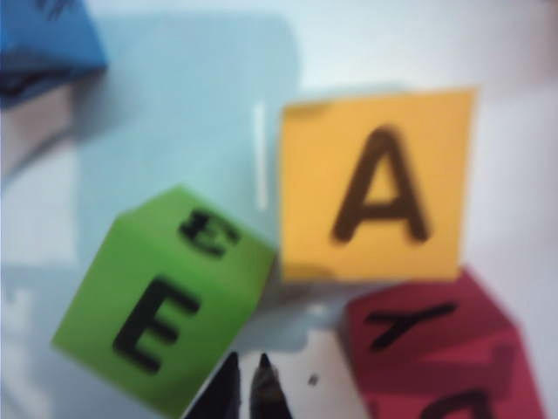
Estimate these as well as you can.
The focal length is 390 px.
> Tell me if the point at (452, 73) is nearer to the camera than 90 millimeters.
No
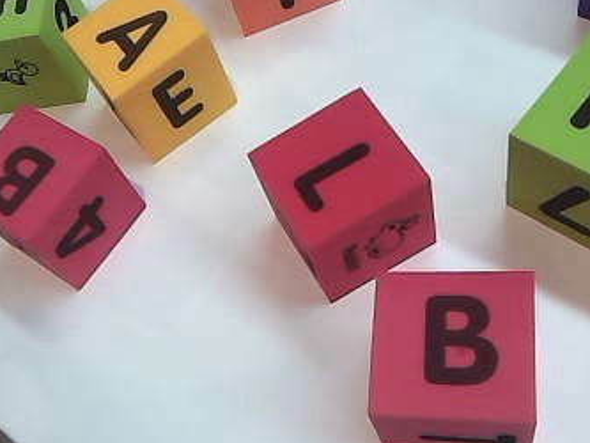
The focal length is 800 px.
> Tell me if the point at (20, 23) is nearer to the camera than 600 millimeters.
Yes
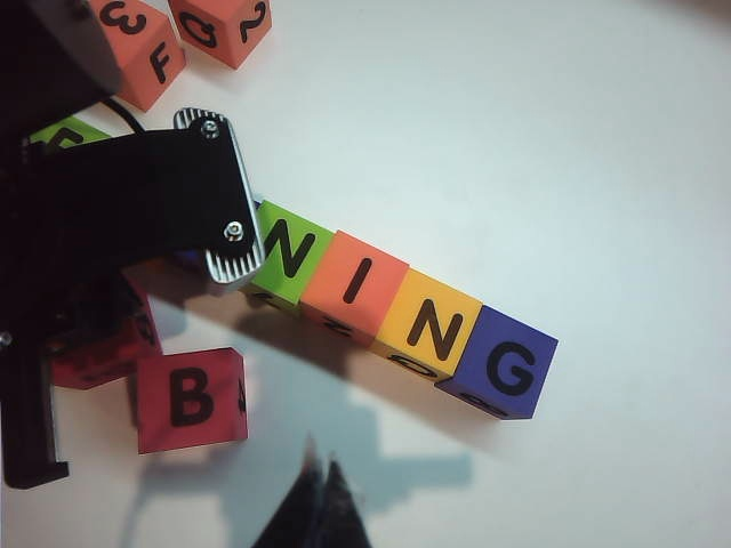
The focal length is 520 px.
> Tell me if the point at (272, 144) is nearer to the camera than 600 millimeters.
Yes
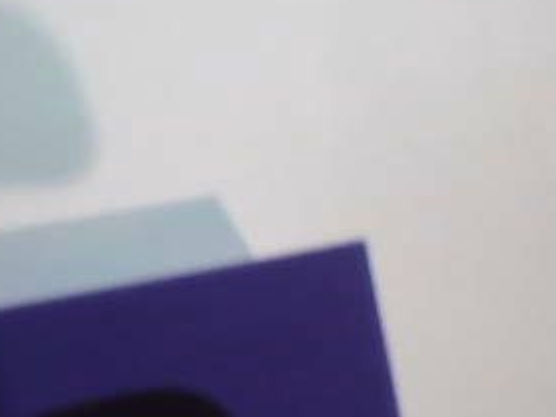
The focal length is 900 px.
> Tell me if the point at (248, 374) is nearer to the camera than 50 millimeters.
No
